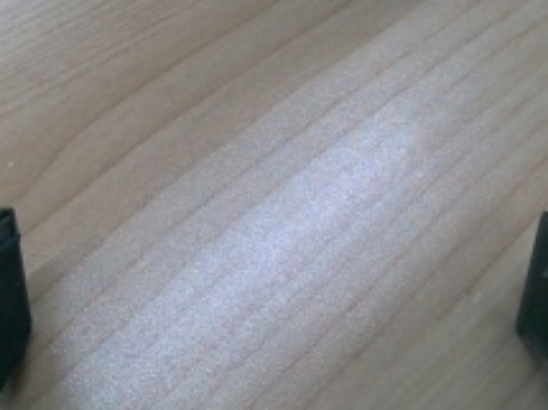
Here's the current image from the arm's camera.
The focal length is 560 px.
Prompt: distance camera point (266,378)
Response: It's roughly 9.5 cm from the lens.

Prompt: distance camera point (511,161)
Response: It's roughly 12.1 cm from the lens.

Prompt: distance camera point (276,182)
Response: It's roughly 11.4 cm from the lens.

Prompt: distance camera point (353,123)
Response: It's roughly 12.2 cm from the lens.

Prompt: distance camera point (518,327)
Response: It's roughly 10.1 cm from the lens.

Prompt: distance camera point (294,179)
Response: It's roughly 11.4 cm from the lens.

